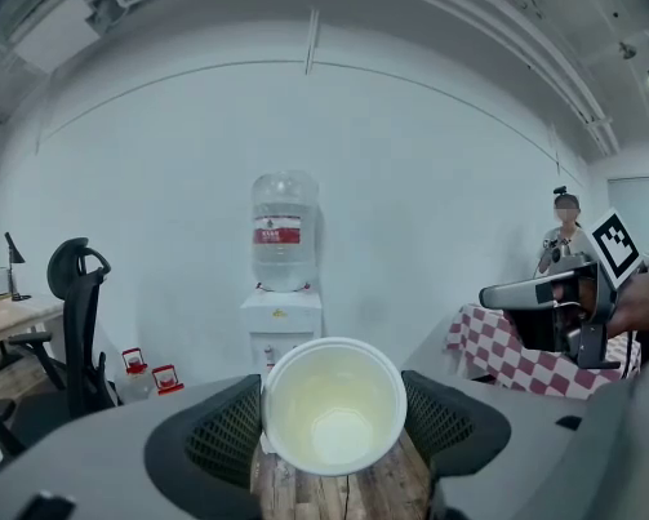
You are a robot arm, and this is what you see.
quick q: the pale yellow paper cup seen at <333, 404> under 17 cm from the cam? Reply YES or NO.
YES

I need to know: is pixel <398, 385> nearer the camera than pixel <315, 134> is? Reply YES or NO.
YES

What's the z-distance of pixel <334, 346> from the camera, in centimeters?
around 9.5 cm

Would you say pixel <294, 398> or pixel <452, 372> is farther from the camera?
pixel <452, 372>

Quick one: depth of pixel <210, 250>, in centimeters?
around 87.5 cm

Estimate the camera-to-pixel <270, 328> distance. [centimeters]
around 65.3 cm

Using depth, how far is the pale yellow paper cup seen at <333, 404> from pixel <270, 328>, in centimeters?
around 62.5 cm

